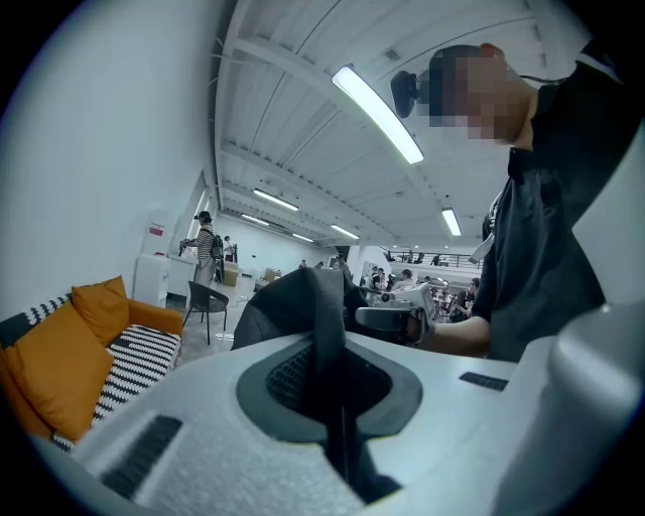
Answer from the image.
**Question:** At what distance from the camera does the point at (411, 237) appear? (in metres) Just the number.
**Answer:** 4.207

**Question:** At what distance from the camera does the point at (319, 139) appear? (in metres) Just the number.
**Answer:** 1.816

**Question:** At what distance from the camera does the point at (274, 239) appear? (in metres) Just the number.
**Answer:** 5.031

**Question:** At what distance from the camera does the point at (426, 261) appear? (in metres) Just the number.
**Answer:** 4.278

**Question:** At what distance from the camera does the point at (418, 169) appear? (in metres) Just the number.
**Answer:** 1.835

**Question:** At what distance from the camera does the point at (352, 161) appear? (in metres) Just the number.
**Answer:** 2.134

